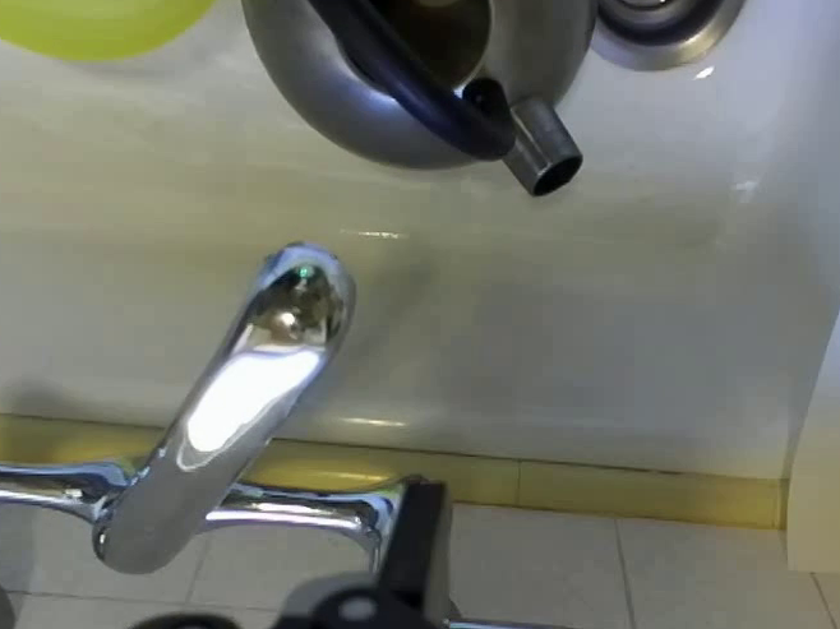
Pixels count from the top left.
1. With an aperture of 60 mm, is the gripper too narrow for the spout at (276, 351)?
nope
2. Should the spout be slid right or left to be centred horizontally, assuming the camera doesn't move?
right
